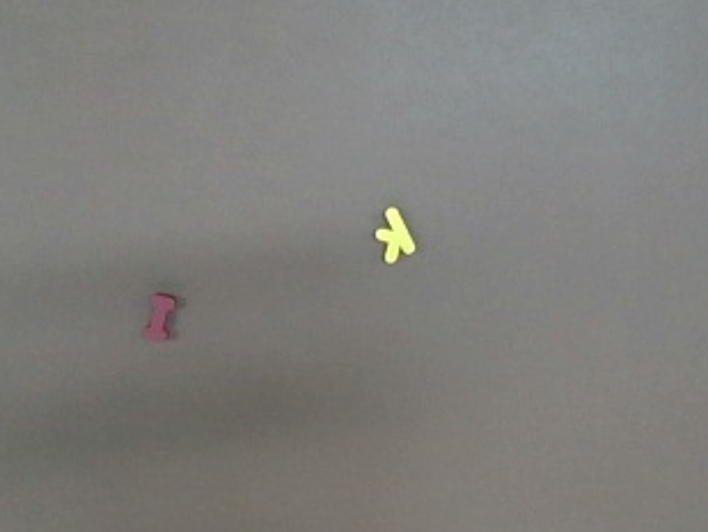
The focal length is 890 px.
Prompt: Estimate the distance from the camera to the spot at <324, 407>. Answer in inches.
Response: 24.3 inches

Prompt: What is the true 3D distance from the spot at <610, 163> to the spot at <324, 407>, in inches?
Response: 10.0 inches

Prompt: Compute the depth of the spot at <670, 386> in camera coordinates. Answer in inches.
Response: 23.8 inches

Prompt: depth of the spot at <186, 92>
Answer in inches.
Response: 23.2 inches

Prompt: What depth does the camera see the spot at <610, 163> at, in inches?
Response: 23.0 inches

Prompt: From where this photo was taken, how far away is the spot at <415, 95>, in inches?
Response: 23.0 inches

